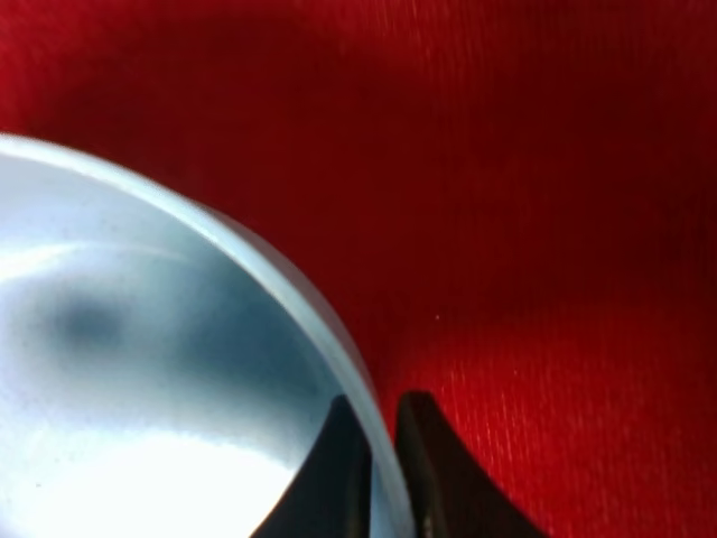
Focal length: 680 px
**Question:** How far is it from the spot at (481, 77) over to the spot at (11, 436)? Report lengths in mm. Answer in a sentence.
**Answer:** The distance separating the spot at (481, 77) and the spot at (11, 436) is roughly 133 millimetres.

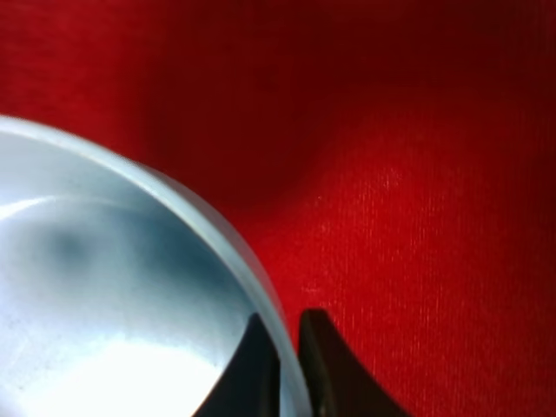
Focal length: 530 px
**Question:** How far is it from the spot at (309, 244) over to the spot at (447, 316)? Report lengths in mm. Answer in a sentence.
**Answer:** The distance separating the spot at (309, 244) and the spot at (447, 316) is roughly 77 millimetres.

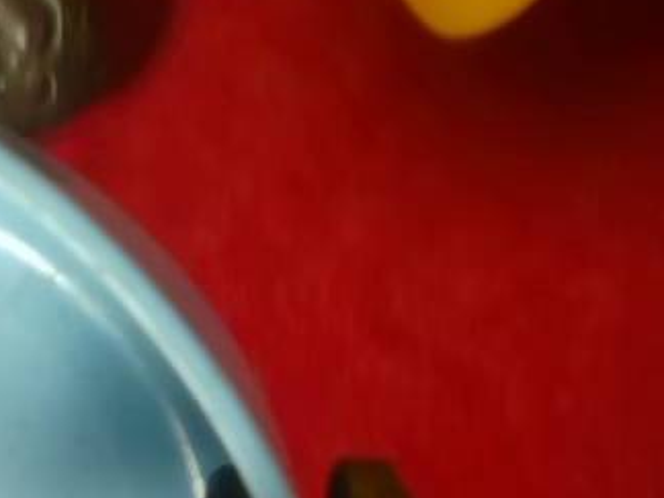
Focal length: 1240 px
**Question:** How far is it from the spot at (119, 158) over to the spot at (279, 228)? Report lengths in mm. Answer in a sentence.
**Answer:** The distance separating the spot at (119, 158) and the spot at (279, 228) is roughly 50 millimetres.

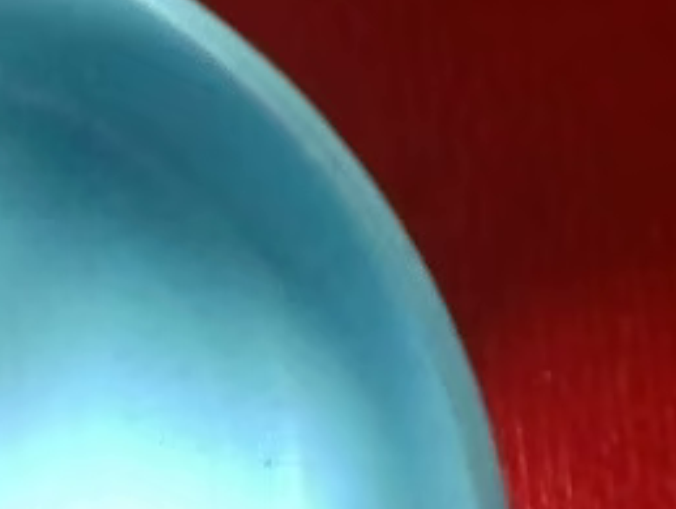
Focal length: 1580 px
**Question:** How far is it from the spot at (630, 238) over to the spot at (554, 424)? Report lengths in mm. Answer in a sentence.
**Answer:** The distance separating the spot at (630, 238) and the spot at (554, 424) is roughly 21 millimetres.

